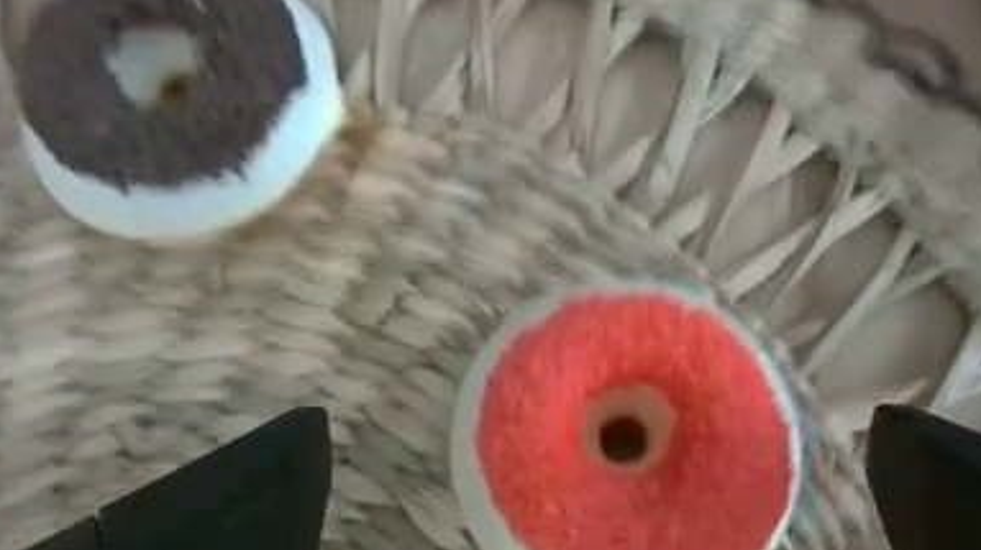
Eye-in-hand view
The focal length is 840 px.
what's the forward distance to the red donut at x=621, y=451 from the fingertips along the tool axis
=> 6 mm
